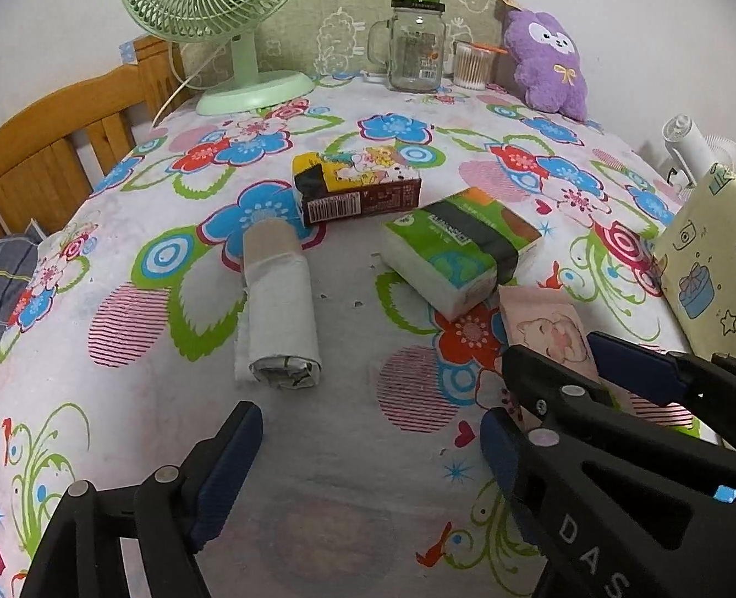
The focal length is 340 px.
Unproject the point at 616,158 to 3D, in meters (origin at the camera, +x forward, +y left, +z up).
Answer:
(0.327, -0.325, 0.190)

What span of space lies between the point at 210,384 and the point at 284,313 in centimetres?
4.5

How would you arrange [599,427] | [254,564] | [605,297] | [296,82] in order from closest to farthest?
[599,427], [254,564], [605,297], [296,82]

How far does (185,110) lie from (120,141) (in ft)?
0.713

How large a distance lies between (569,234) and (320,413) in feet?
0.650

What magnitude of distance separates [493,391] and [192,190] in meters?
0.250

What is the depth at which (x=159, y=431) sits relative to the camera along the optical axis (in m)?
0.114

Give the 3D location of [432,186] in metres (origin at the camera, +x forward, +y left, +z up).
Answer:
(0.229, -0.045, 0.081)

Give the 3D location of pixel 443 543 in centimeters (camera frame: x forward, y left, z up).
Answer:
(9.1, -2.6, -8.3)

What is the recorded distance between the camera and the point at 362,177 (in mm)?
189

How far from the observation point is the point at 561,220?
0.213 metres

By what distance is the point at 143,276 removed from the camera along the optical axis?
0.564ft

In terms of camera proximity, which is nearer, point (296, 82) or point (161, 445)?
point (161, 445)

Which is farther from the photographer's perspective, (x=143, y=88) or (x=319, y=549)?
(x=143, y=88)

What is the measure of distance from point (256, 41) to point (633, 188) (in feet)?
1.935

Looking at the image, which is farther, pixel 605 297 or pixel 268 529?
pixel 605 297

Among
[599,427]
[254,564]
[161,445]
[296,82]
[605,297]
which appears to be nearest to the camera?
[599,427]

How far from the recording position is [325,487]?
0.345 feet

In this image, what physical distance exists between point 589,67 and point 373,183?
2.190 ft

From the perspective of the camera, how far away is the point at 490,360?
0.458ft

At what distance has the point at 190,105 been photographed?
418 mm

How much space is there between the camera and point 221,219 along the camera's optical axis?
0.671 ft

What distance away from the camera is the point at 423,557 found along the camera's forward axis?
0.088 metres
